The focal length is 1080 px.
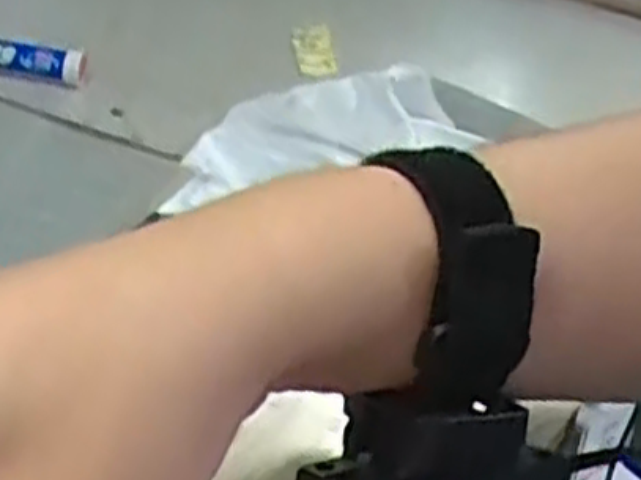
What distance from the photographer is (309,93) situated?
0.50 meters

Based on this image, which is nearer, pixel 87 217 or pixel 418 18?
pixel 87 217

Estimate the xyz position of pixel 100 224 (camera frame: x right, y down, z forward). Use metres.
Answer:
(-0.086, -0.006, 0.425)

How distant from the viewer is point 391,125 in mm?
481

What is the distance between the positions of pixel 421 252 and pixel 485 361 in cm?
3.3

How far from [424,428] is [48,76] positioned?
1.100 ft

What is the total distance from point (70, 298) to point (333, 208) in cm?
6.0

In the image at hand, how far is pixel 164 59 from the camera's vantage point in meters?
0.56

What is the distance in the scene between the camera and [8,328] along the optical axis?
217 mm

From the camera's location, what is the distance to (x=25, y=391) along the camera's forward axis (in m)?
0.21

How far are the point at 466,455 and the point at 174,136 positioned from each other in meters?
0.28

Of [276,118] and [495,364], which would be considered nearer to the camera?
[495,364]

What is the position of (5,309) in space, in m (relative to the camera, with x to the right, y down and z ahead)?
(-0.063, 0.014, 0.220)

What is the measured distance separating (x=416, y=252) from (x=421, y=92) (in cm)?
26.7

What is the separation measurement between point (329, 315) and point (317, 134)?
268 mm

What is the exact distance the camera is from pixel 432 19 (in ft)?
2.63

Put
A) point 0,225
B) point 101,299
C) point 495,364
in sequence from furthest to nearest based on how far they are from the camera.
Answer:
point 0,225, point 495,364, point 101,299

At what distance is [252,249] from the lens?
23.1 centimetres

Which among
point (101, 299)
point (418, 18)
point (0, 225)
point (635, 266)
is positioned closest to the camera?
point (101, 299)

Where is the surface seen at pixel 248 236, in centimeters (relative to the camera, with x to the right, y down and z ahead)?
(-1.5, -0.1, 23.3)

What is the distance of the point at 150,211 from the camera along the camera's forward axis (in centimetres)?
44.2

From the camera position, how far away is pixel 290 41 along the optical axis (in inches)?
24.03

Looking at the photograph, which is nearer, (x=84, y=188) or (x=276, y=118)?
(x=84, y=188)
